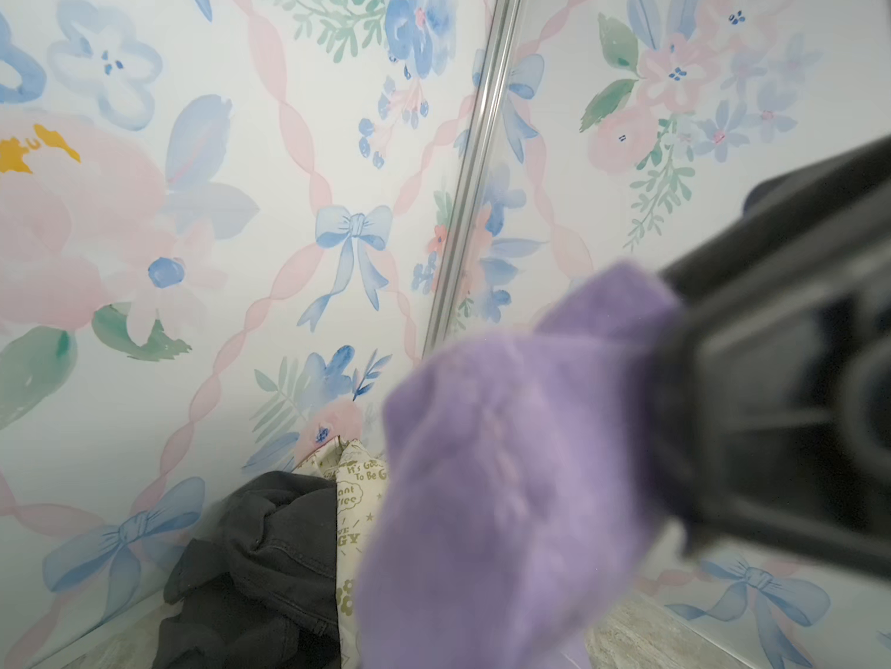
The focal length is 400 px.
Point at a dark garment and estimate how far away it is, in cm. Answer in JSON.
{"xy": [255, 583], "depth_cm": 37.4}
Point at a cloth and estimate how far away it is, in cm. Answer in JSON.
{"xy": [368, 482], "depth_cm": 48.1}
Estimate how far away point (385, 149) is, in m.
0.545
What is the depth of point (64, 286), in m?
0.309
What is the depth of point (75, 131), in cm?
28.9
